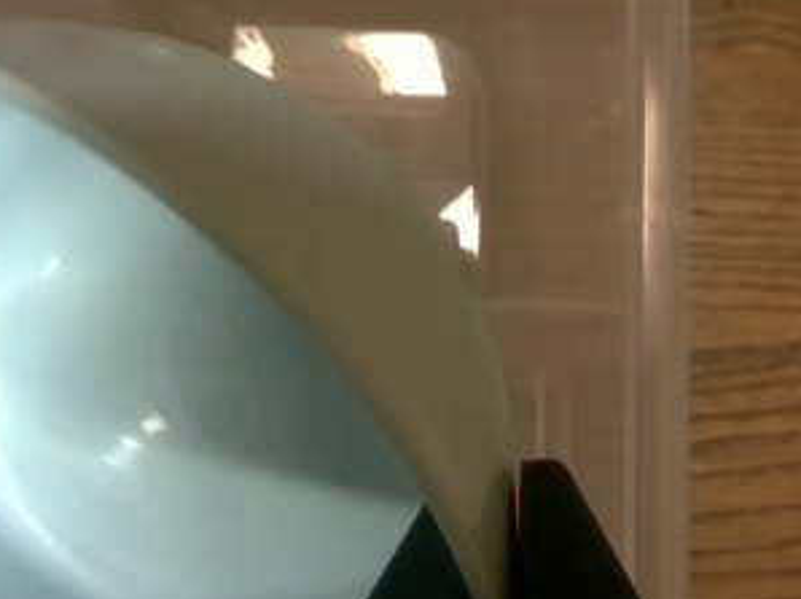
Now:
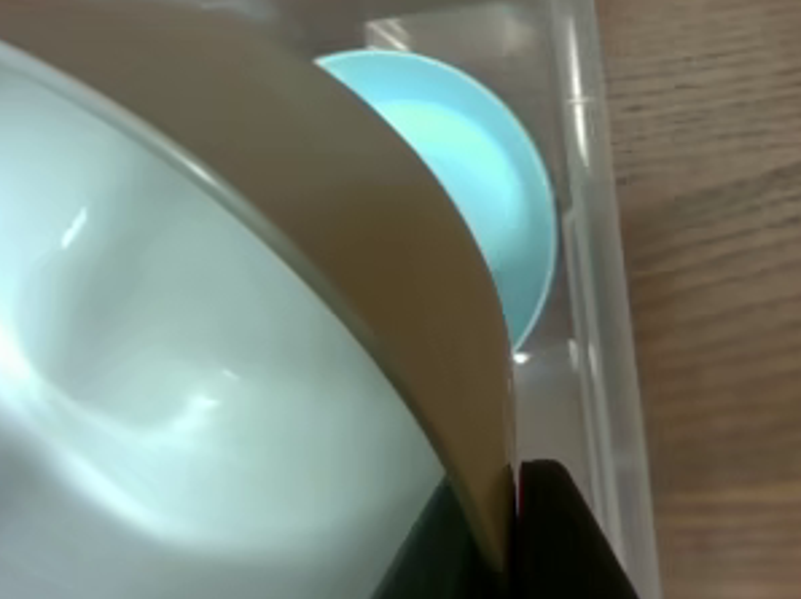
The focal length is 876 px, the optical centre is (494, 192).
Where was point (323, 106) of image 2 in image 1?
moved
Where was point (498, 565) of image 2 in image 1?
on the gripper
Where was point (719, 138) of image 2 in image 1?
[738, 286]
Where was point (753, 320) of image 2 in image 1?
[743, 529]
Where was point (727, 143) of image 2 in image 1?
[747, 295]
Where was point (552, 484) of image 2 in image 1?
on the gripper
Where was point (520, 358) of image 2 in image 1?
hidden
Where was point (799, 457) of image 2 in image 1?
out of view
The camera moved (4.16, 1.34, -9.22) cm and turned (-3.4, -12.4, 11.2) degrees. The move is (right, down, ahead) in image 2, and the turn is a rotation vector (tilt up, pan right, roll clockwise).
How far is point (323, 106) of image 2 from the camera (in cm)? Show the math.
Same point in image 1: it moved, so can't triangulate
Depth by eye: about 10.3 cm
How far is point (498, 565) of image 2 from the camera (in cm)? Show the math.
Same point in image 1: it moves with the camera, so can't triangulate
Depth by eye: about 7.4 cm
